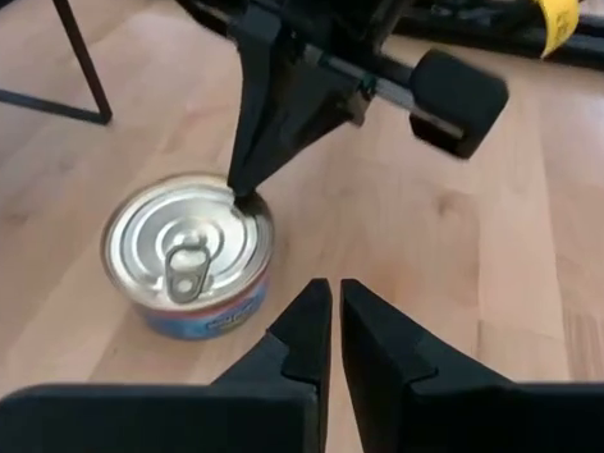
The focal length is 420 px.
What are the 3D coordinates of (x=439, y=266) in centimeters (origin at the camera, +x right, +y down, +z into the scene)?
(8.4, 2.5, 25.6)

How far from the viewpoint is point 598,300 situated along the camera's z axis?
0.247m

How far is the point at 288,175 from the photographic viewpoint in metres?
0.297

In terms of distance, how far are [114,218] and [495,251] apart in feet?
0.745

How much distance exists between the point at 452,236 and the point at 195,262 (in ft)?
0.544

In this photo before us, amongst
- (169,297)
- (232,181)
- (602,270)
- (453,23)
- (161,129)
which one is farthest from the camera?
(453,23)

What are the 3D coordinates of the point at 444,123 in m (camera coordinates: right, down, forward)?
(0.059, -0.043, 0.174)

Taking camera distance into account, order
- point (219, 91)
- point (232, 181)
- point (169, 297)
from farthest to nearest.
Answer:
1. point (219, 91)
2. point (232, 181)
3. point (169, 297)

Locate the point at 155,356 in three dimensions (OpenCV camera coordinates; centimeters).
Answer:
(-7.6, 6.7, 21.0)

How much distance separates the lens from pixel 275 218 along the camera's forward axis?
0.271m

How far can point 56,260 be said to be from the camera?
24.2 centimetres

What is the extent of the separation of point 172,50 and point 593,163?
376 millimetres

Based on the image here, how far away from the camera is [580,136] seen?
1.126ft

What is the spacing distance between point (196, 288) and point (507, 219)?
0.212m

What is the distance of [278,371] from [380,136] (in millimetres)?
292

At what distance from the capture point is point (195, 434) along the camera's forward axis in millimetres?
35

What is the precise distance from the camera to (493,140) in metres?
0.335

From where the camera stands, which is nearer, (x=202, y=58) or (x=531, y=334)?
(x=531, y=334)

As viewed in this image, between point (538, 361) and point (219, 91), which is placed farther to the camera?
point (219, 91)

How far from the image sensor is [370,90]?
0.650ft

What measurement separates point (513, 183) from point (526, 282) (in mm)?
86

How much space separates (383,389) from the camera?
0.069 metres

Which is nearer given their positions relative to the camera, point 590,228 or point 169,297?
point 169,297
